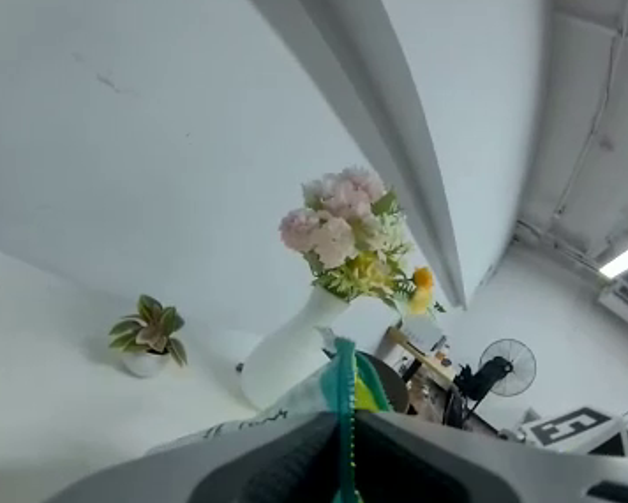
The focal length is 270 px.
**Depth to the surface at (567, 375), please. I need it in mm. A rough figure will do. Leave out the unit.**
2893

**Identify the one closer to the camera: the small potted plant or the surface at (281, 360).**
small potted plant

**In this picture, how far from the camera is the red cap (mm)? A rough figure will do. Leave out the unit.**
red cap not visible

